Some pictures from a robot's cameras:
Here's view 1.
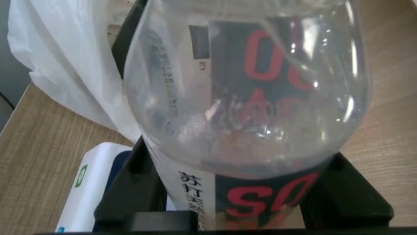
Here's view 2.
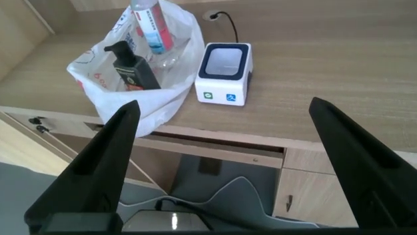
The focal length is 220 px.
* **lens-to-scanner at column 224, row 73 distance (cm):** 41
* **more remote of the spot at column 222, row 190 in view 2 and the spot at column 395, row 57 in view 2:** spot at column 222, row 190 in view 2
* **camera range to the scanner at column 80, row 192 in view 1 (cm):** 15
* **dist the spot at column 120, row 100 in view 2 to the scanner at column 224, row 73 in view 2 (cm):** 20
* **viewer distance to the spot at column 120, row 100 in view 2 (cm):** 40
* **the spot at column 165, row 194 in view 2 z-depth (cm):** 112
